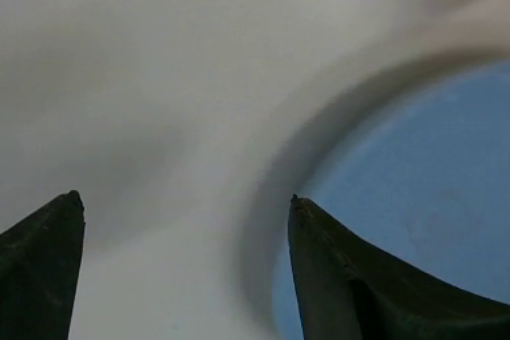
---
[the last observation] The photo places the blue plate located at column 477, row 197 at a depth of 26.0 cm.
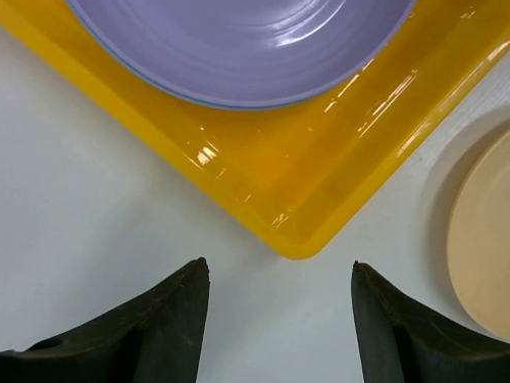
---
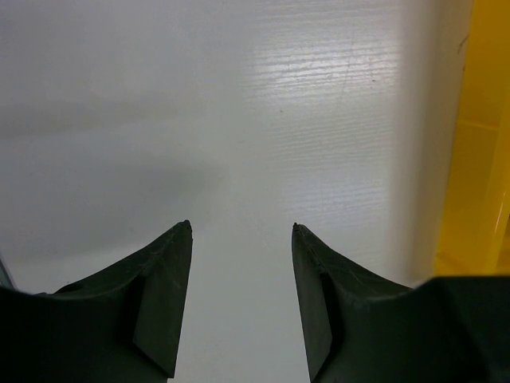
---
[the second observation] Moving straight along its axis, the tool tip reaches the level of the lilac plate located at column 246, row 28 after 15.7 cm.
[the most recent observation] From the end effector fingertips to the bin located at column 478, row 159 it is 18.8 cm.
